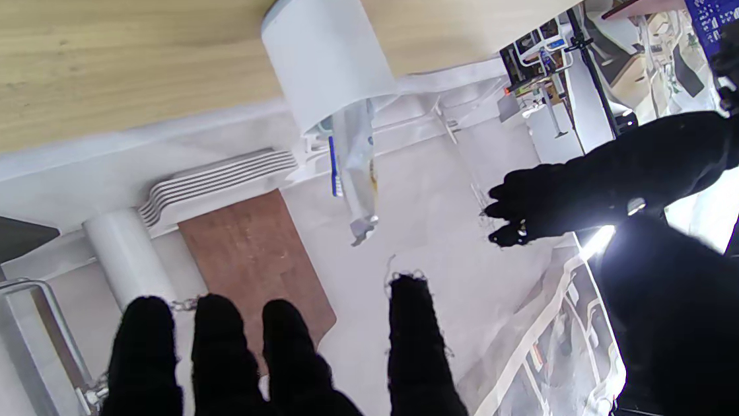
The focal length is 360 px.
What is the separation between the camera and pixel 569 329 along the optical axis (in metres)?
1.00

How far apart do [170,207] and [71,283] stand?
14.5 cm

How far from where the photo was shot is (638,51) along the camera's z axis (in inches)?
53.07

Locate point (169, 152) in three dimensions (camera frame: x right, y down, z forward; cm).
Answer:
(-28.6, -7.9, 49.6)

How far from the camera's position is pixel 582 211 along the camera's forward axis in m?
0.33

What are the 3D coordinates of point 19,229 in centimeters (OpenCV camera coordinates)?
(-41.3, 2.5, 39.5)

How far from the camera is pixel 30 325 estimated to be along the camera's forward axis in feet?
1.25

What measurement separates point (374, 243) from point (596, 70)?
1.00 m

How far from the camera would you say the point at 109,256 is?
0.44 metres

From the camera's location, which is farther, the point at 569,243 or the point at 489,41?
the point at 569,243

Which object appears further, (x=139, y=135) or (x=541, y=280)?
(x=541, y=280)

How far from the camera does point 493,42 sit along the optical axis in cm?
84.7

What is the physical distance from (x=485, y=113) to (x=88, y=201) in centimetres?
94.1

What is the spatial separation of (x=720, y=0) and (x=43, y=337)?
213.5 cm

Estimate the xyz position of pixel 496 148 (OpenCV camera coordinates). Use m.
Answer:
(0.348, -0.164, 1.020)

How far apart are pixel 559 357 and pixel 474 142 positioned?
23.38 inches

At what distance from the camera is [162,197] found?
0.48 meters

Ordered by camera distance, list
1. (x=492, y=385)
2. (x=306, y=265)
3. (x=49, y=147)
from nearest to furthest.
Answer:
(x=49, y=147), (x=306, y=265), (x=492, y=385)

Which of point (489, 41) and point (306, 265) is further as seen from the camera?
point (489, 41)

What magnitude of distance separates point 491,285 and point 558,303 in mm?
260

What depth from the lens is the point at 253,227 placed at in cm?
56.6

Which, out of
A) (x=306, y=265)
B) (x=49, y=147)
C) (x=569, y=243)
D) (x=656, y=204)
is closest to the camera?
(x=656, y=204)

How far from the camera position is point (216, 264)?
52.0cm
